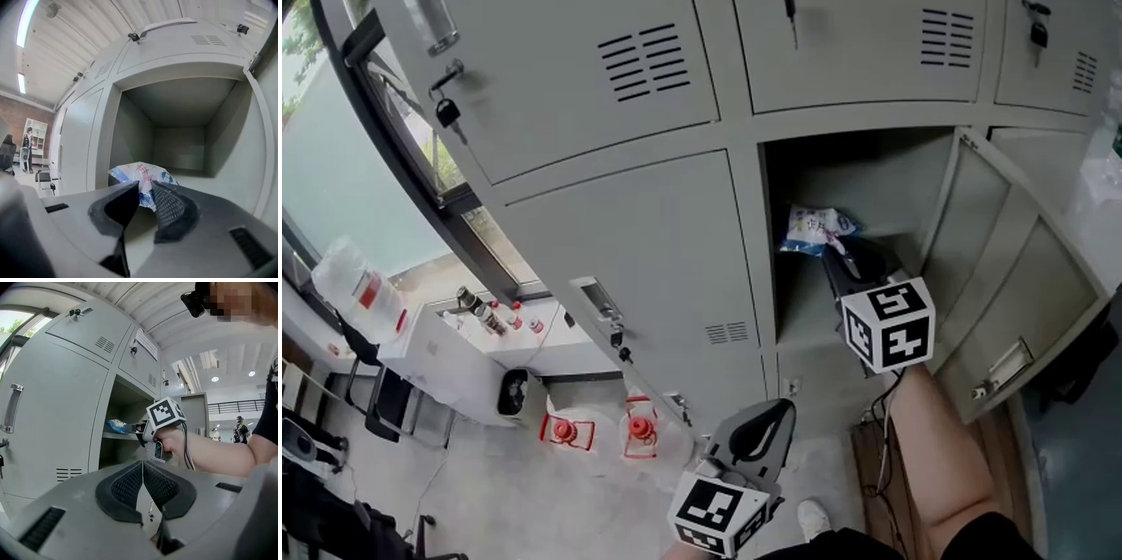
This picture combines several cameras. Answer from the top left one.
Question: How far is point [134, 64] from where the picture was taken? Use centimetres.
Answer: 13.6 centimetres.

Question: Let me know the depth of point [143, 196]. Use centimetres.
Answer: 10.2 centimetres.

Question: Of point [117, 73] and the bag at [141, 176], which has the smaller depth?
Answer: The bag at [141, 176].

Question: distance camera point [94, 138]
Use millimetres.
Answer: 145 millimetres.

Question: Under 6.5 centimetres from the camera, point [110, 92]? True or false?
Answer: False.

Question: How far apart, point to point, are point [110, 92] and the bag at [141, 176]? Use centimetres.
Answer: 16.8 centimetres.

